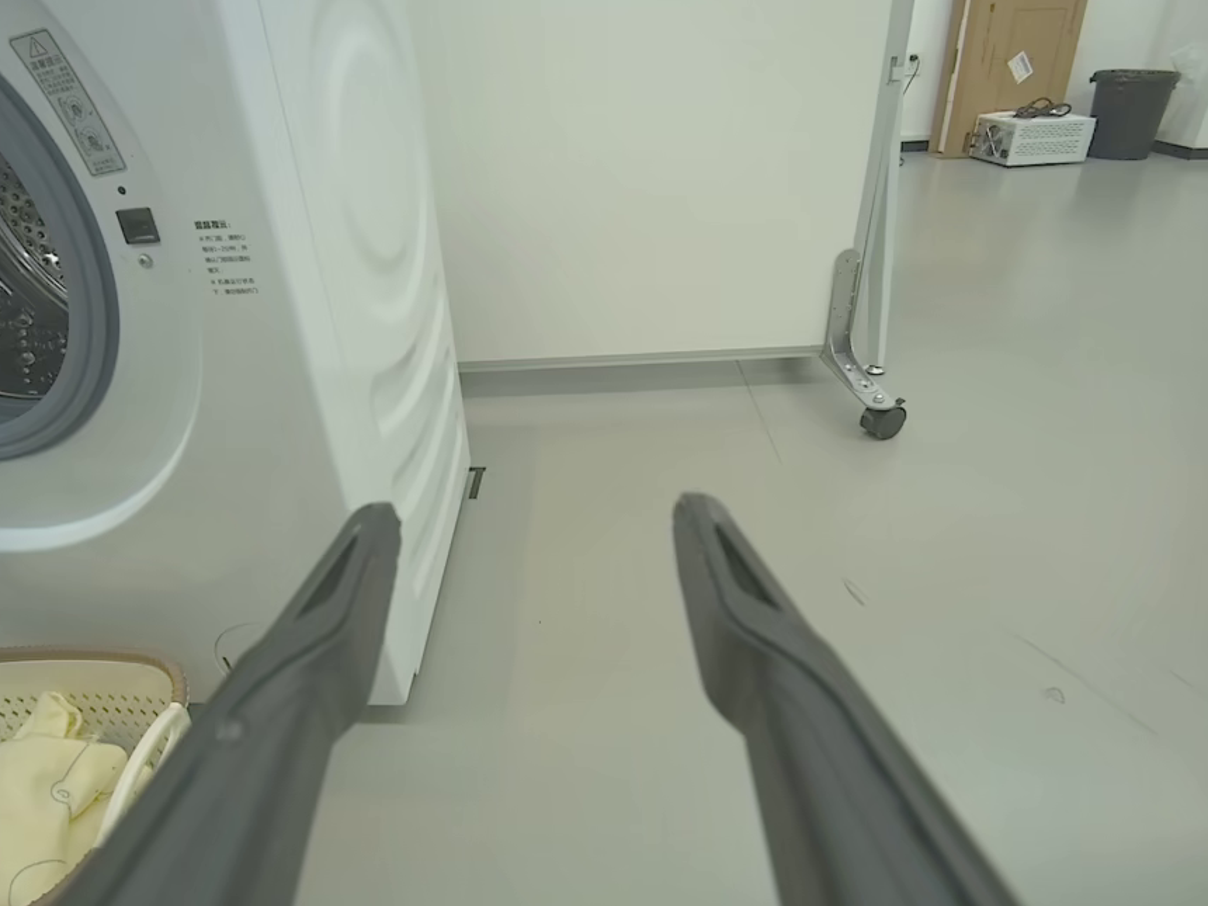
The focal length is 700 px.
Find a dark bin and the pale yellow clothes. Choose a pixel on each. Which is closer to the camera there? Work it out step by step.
Dark bin: at (1130, 108), depth ≈ 249.4 cm
Pale yellow clothes: at (9, 812), depth ≈ 48.7 cm
Compare the depths: 48.7 < 249.4
Closer: pale yellow clothes
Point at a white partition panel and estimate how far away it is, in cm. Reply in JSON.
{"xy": [653, 135], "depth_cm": 97.9}
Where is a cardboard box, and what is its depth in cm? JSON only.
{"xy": [1010, 54], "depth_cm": 253.9}
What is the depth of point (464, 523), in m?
0.910
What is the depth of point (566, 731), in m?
0.630
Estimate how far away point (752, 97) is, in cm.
95.5
